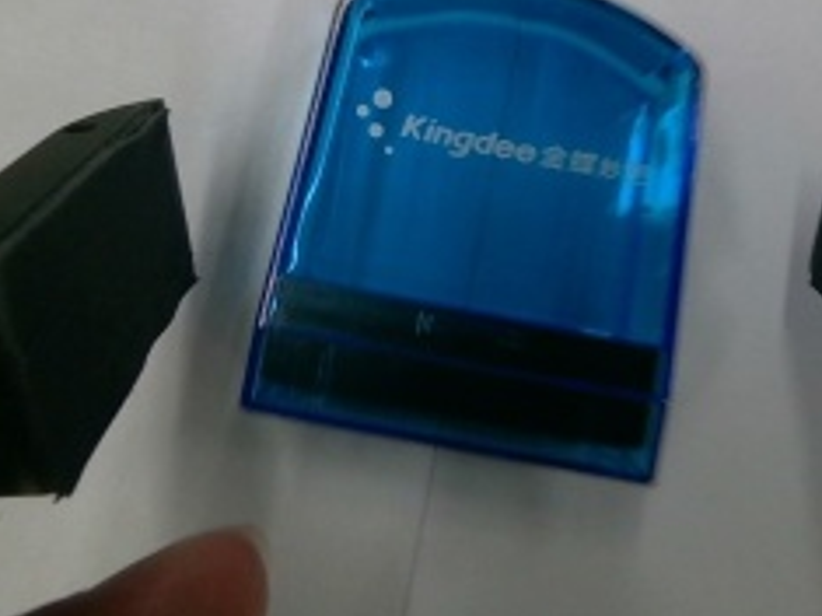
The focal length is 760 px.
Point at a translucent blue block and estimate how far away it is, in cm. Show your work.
Pixel: (470, 316)
Endpoints: (294, 174), (682, 246)
Size in pixels = sqrt((682 - 294)**2 + (246 - 174)**2) = 395 px
Actual size ~ 4.9 cm
Depth = focal length * actual size / size in pixels = 760 * 4.9 / 395 = 9.4 cm
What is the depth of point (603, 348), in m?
0.09
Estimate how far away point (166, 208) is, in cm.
8.7
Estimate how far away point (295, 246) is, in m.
0.09
